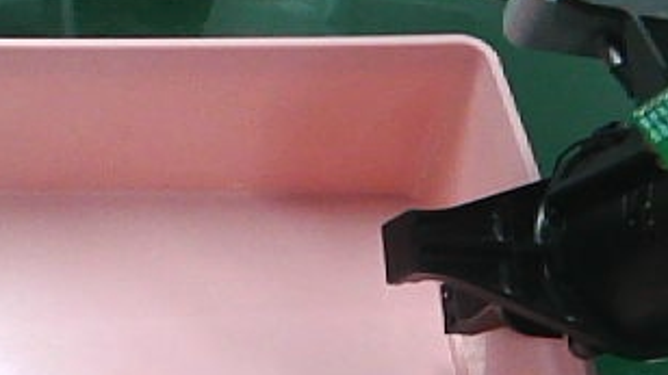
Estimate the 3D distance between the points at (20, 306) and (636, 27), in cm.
27.5
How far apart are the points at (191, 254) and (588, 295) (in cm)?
19.9
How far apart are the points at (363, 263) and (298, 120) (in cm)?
7.3
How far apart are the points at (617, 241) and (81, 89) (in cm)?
22.7
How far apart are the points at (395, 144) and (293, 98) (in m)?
0.060
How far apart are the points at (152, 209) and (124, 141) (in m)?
0.040
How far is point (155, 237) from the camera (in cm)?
49.7
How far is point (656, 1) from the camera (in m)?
0.342
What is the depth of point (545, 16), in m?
0.338
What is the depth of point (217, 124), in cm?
47.7
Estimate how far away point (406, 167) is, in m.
0.502
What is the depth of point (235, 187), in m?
0.509
